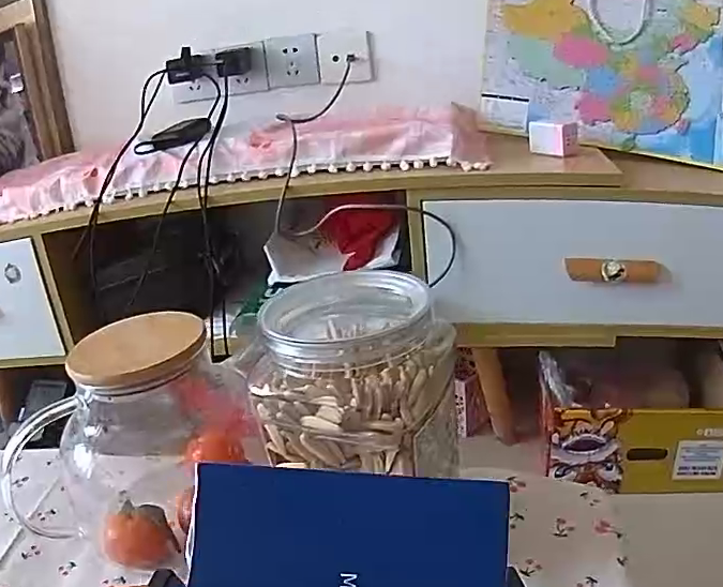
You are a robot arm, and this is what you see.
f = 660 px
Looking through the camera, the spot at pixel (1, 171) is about 116.3cm away.
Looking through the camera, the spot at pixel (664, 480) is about 80.0cm away.
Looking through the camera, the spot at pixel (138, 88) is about 109.4cm away.
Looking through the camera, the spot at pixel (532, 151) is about 87.0cm away.
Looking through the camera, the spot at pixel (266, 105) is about 108.0cm away.
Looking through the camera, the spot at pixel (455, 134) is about 83.1cm away.
